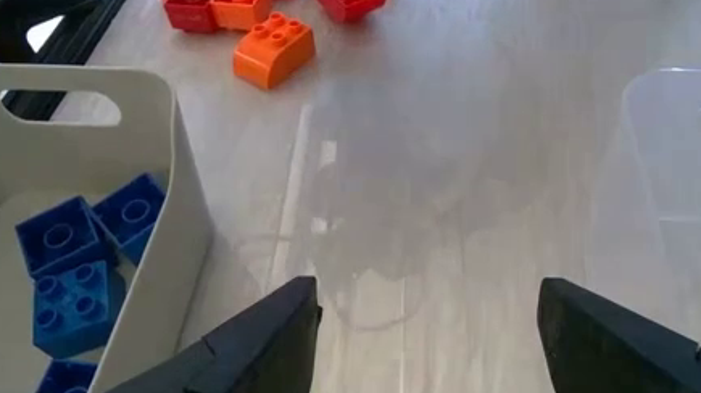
1. In top-left-origin pixel coordinates, is the y of the orange brick seen at x=274, y=50 minus the y of the small blue brick seen at x=78, y=297 positive or negative?
Negative.
2. To push the small blue brick seen at x=78, y=297 toward the orange brick seen at x=274, y=50, should I put my hand on the right or left side of the small blue brick seen at x=78, y=297, as seen from the camera?
Left.
3. Suppose I rotate this shot 90° clockwise to make it portrait. Will the orange brick seen at x=274, y=50 sit higher or lower in the frame than the small blue brick seen at x=78, y=297?
Lower.
4. Should the photographer's focus distance for the orange brick seen at x=274, y=50 be set farther or nearer compared with that for the small blue brick seen at x=78, y=297?
Farther.
5. If the camera focused exactly on the small blue brick seen at x=78, y=297, would the orange brick seen at x=274, y=50 be blurred because it lies in front of the focus or behind the focus?
Behind the focus.
